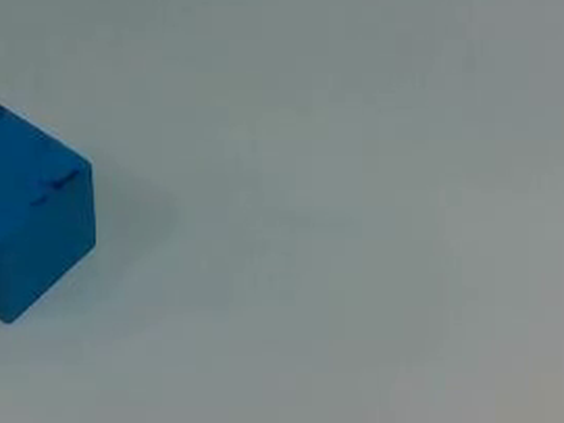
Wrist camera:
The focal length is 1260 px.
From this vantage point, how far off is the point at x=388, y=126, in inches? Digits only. 21.2
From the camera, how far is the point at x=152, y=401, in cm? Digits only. 44.3
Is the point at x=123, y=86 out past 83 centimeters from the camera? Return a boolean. false
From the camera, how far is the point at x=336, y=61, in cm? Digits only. 56.0
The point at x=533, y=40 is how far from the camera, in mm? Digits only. 577
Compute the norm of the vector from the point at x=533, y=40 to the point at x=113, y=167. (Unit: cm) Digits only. 19.8
